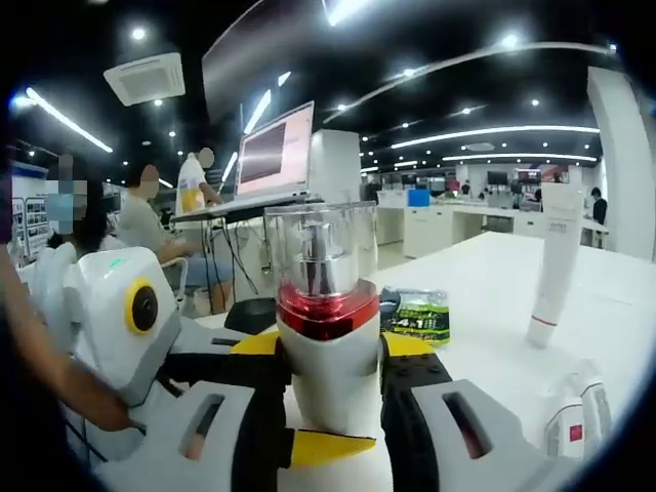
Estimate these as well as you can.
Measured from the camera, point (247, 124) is 11.8 ft away.
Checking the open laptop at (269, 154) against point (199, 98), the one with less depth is the open laptop at (269, 154).
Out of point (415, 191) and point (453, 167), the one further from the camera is point (453, 167).
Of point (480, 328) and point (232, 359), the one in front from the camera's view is point (232, 359).
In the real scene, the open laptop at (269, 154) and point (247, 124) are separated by 13.0 ft, point to point.
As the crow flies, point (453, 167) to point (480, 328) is 20.7 ft.
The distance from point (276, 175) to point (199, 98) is 10.4 ft.
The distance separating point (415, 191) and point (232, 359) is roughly 10.3 ft.
